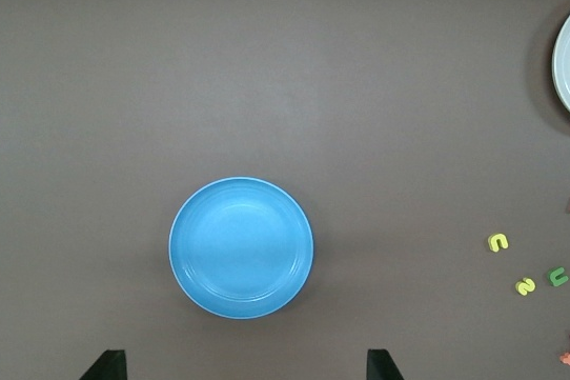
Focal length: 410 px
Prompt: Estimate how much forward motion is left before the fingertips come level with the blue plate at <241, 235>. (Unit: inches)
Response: The forward distance from the fingertips along the approach axis to the blue plate at <241, 235> is 16.3 inches.

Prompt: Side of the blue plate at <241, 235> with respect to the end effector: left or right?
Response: Relative to my fingers, the blue plate at <241, 235> is on my left.

